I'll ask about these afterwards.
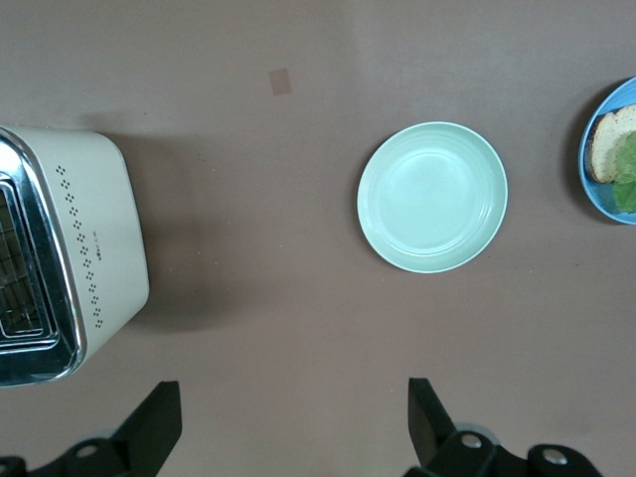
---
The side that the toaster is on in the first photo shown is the left.
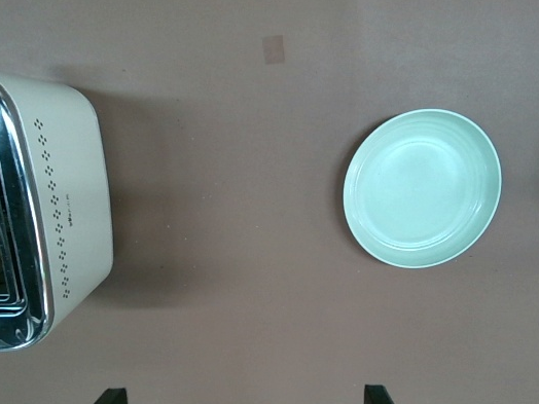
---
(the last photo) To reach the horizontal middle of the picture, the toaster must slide right.
